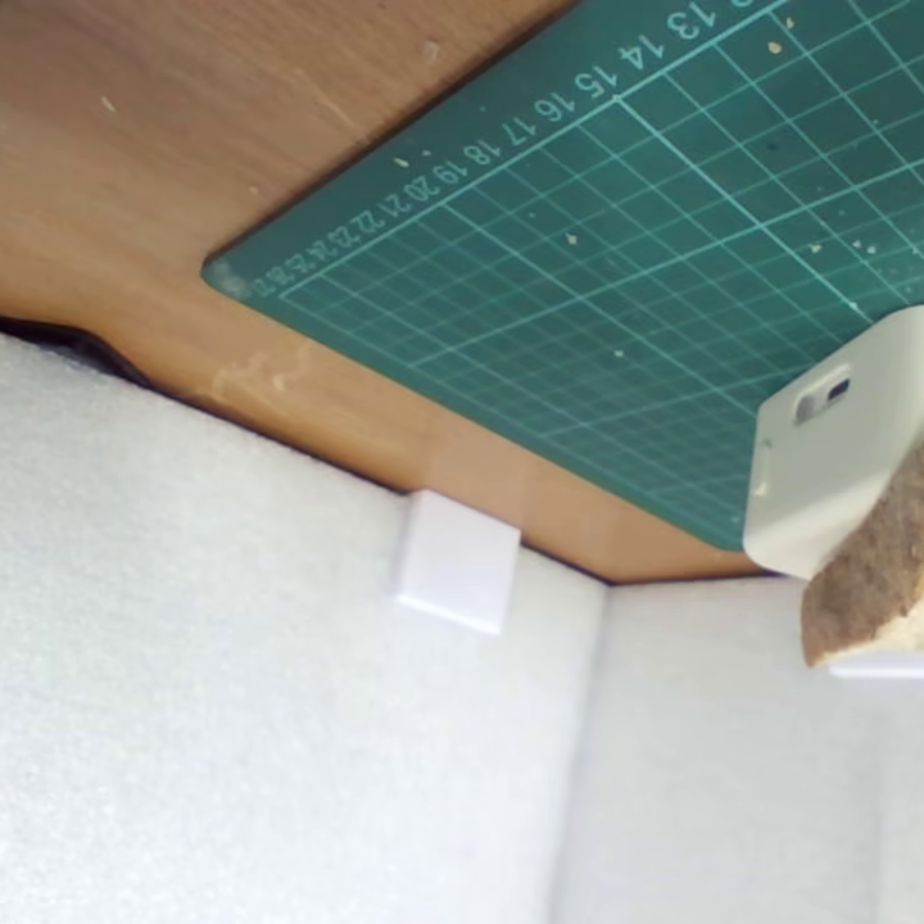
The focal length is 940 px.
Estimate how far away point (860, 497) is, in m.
0.28
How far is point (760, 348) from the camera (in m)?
0.33
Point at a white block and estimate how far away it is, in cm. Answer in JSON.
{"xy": [456, 562], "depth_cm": 54.5}
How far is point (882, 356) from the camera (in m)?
0.29
